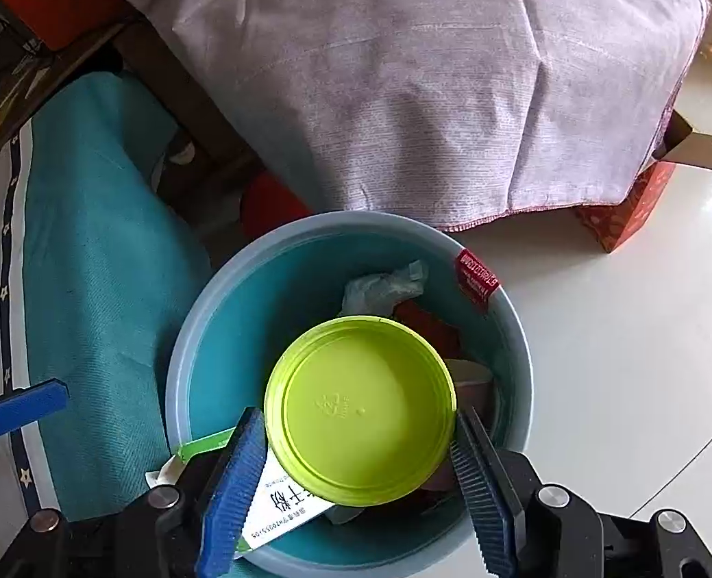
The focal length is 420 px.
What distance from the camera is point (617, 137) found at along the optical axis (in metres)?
0.329

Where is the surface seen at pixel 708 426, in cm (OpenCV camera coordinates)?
(56.7, 21.2, 47.1)

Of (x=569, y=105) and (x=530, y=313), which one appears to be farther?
(x=530, y=313)

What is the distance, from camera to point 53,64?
439mm

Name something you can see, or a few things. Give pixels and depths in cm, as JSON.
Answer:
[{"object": "lime lid", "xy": [357, 408], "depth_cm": 12.0}, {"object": "glossy white tiled floor", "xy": [674, 350], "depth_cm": 53.5}]

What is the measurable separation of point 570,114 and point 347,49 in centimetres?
17.7

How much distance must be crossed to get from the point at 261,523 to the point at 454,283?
0.182m

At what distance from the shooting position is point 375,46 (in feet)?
0.872

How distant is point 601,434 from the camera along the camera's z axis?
52.7 centimetres

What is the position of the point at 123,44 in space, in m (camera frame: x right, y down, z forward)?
(-0.309, -0.332, 0.430)

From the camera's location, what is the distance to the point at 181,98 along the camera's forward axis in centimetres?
54.6

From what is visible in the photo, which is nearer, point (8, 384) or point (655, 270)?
point (8, 384)

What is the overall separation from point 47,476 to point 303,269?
243 mm

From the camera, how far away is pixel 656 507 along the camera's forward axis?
45.3 cm

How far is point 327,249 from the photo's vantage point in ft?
0.959

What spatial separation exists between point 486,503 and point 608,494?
59.6cm

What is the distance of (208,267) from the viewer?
1.413 ft

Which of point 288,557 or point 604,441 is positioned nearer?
point 288,557
